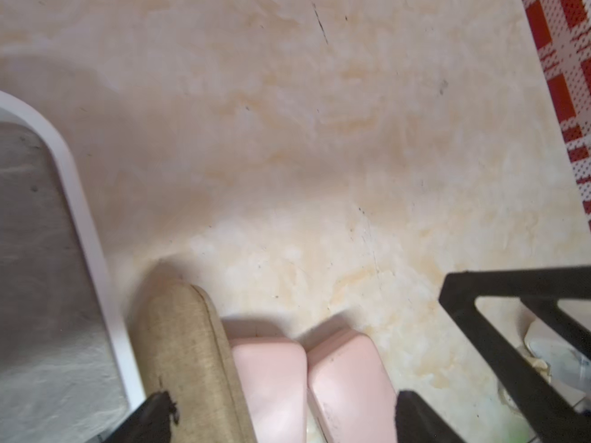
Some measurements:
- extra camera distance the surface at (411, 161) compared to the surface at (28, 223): 19.8 centimeters
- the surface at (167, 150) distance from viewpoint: 25.0 centimeters
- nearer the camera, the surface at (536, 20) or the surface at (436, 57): The surface at (436, 57)
